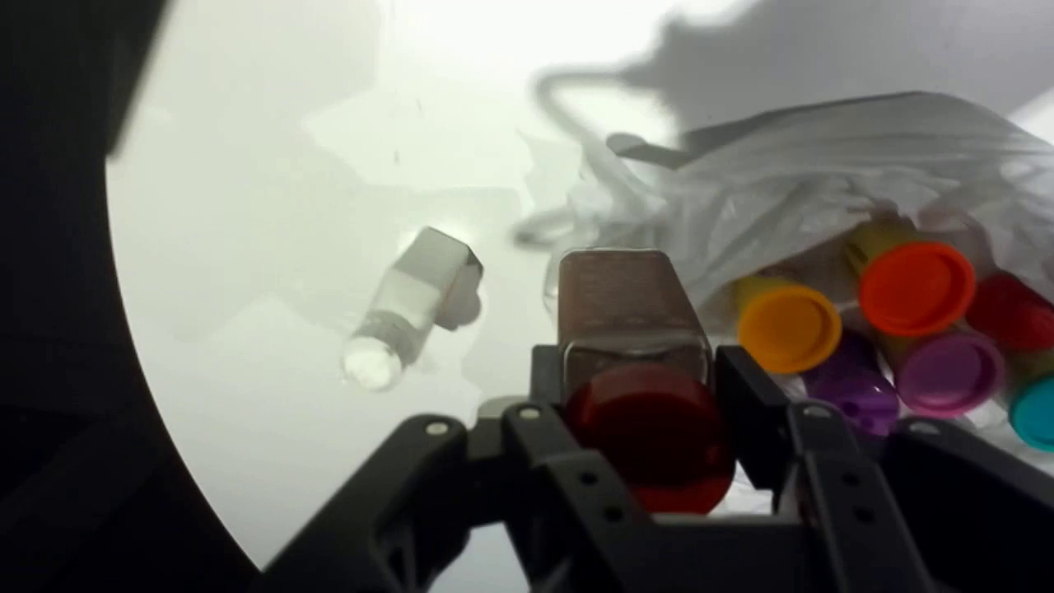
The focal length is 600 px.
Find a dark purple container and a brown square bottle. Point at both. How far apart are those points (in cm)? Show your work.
Dark purple container: at (846, 381), depth: about 33.0 cm
Brown square bottle: at (627, 322), depth: about 17.6 cm
Offset in the image plane: about 15.0 cm
Depth offset = 33.0 - 17.6 = 15.4 cm
Straight-line distance = sqrt(offset in the image plane^2 + depth offset^2) = sqrt(15.0^2 + 15.4^2) = 21.5 cm
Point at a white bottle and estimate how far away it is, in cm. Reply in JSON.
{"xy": [430, 281], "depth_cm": 32.8}
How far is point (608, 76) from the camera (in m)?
0.33
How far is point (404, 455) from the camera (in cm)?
10.9
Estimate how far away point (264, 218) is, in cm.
40.3
